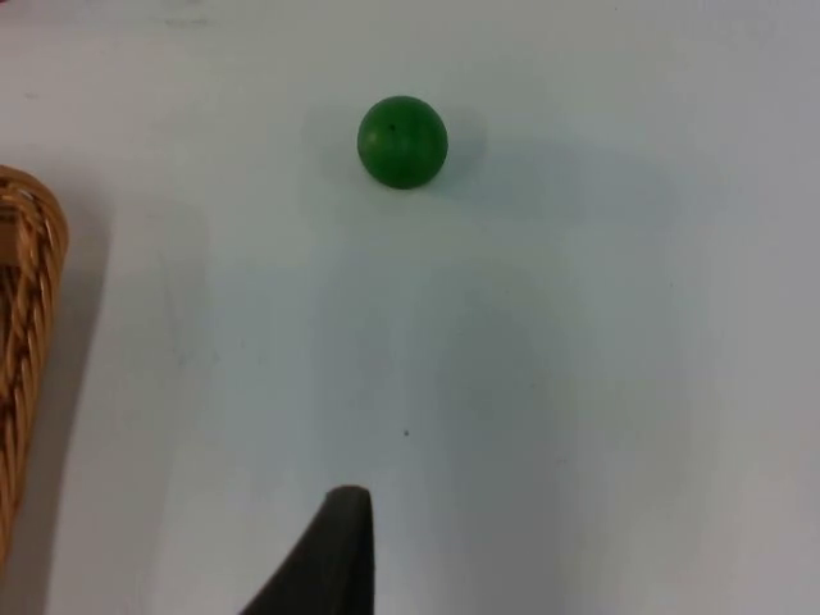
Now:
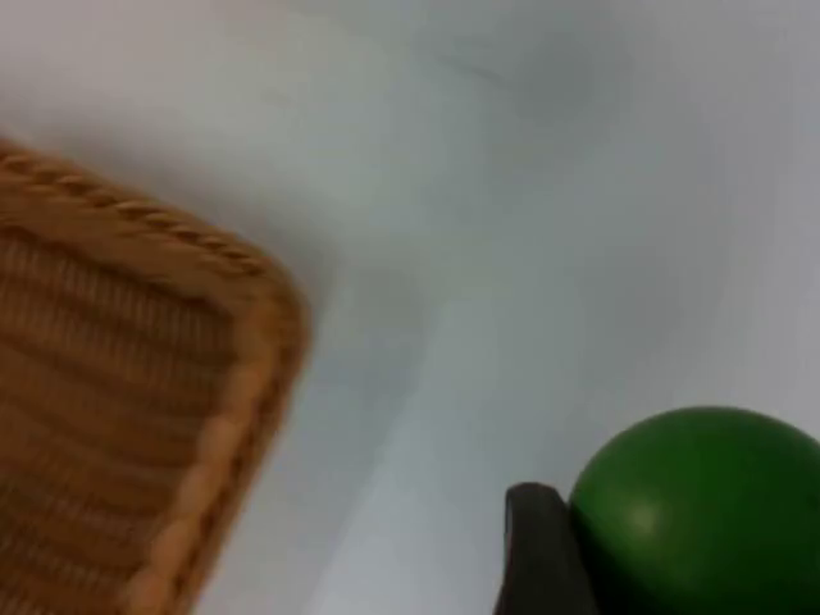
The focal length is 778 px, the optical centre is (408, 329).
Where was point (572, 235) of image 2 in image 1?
[302, 117]
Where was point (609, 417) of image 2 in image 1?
[385, 245]
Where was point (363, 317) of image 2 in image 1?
[144, 239]
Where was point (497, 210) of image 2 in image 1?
[233, 120]
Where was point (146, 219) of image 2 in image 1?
out of view
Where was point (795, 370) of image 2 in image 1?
[524, 156]
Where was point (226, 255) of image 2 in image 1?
out of view
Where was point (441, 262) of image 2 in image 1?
[198, 174]
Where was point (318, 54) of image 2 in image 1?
[45, 56]
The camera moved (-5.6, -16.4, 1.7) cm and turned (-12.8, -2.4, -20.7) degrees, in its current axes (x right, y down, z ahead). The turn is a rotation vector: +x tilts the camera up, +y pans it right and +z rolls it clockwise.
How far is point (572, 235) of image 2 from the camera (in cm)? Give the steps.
In image 1: (302, 117)
Lens distortion: small
Corrected for the turn = (302, 117) rotated by (12.8, 2.4, 20.7) degrees = (448, -102)
Shift in y = -102 - 235 = -337 px
Pixels from centre = -102 - 329 = -431 px
Depth = (focal length × move down - pixels from centre × move ahead) / shift = (778 × (-16.4) - (-431) × 1.7) / (-337) = (-12759.2 - (-732.7)) / (-337) = -12026.5 / (-337) = 35.7 cm
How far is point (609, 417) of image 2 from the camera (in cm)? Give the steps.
In image 1: (385, 245)
Lens distortion: small
Corrected for the turn = (385, 245) rotated by (12.8, 2.4, 20.7) degrees = (482, 69)
Shift in y = 69 - 417 = -348 px
Pixels from centre = 69 - 329 = -260 px
Depth = (focal length × move down - pixels from centre × move ahead) / shift = (778 × (-16.4) - (-260) × 1.7) / (-348) = (-12759.2 - (-442)) / (-348) = -12317.2 / (-348) = 35.4 cm
